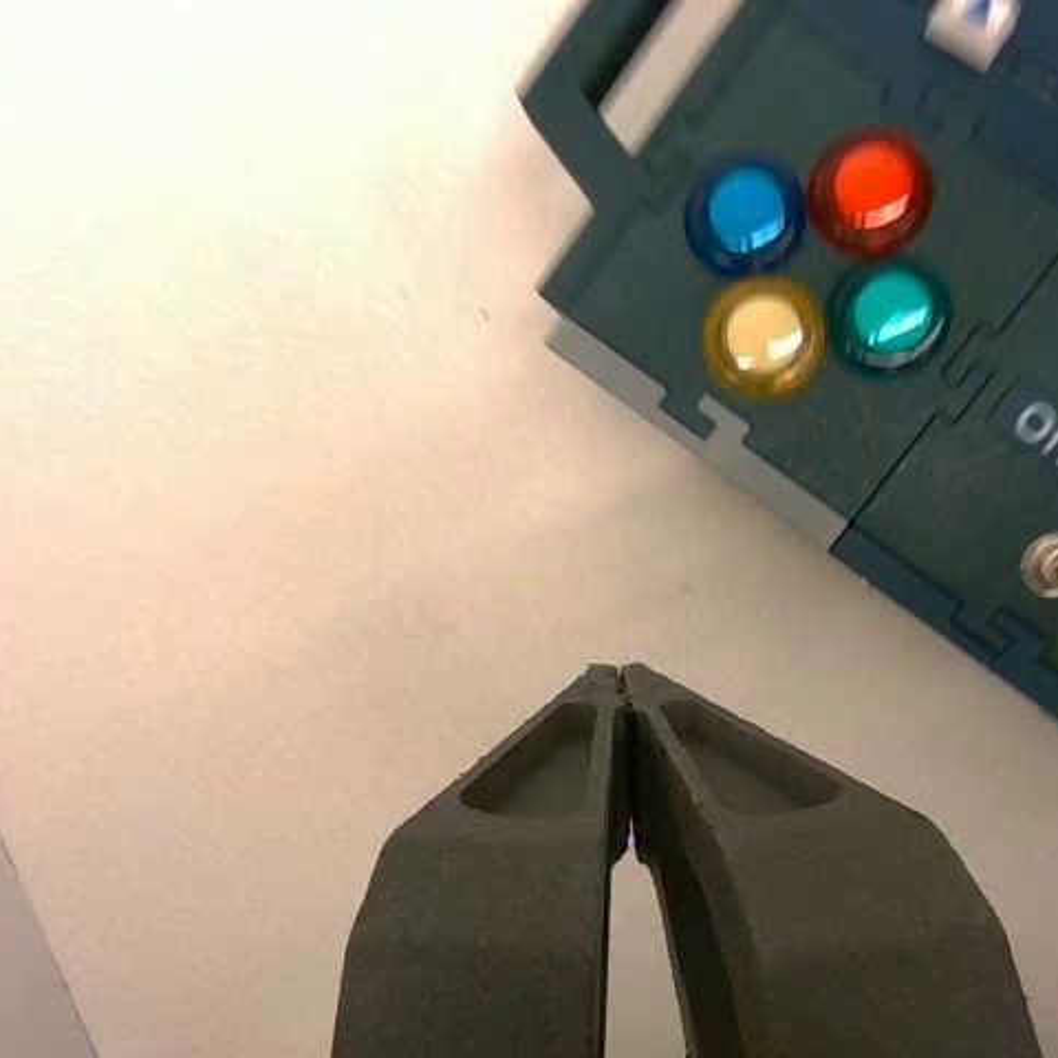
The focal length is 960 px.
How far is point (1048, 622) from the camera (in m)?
0.251
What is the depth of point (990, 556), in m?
0.252
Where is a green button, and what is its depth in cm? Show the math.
Pixel: (895, 314)
Edge pixels: (853, 337), (936, 295)
Span in pixels = sqrt((936 - 853)^2 + (337 - 295)^2) = 93 px
Real span ≈ 2.3 cm
Depth = focal length * real span / span in pixels = 960 * 2.3 / 93 = 23.7 cm
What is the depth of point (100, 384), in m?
0.383
